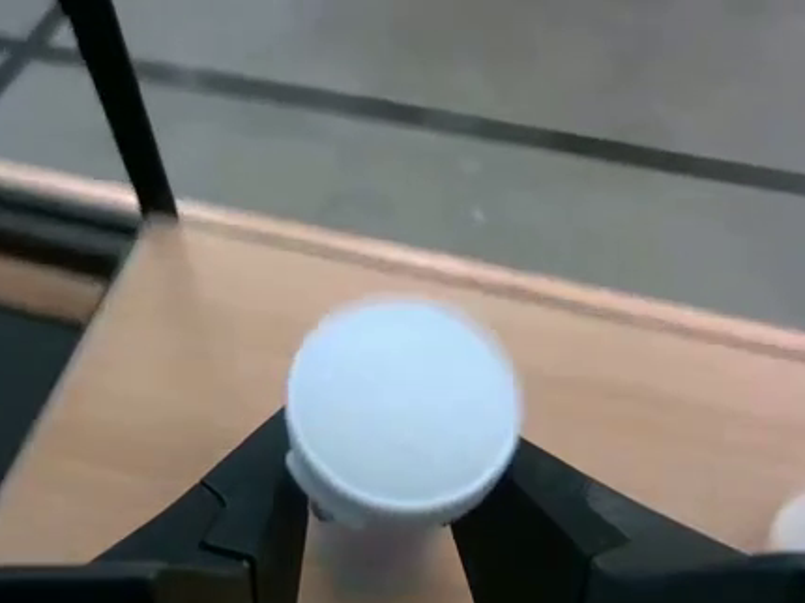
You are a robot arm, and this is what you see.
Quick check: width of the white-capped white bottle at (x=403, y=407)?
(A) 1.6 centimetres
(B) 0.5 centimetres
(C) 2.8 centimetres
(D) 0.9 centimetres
C
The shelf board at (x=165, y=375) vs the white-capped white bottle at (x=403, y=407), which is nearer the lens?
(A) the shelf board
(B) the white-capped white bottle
B
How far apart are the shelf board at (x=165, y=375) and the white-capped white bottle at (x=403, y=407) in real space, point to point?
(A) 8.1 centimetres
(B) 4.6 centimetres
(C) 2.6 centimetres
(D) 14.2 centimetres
A
